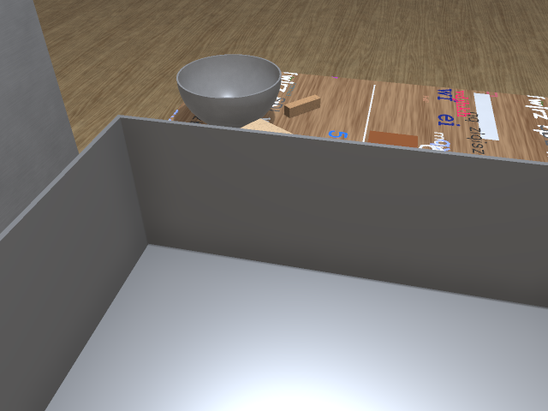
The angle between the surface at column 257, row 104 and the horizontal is 79 degrees.
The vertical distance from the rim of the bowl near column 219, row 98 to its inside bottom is 6 cm.
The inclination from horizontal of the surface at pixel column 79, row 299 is 90 degrees.
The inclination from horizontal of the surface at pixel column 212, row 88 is 55 degrees.
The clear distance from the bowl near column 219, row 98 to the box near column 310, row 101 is 2 cm.
